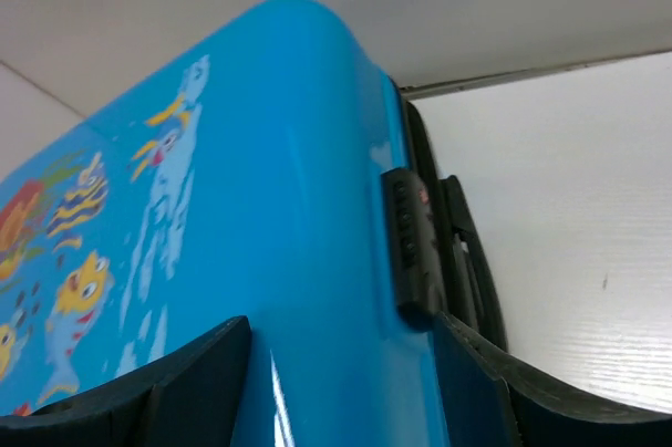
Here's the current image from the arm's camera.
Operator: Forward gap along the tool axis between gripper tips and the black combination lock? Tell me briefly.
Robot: About 0.041 m along the axis.
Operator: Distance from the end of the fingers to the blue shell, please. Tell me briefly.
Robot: Approximately 0.048 m.
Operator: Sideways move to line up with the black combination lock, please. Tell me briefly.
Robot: Something like 0.026 m right.
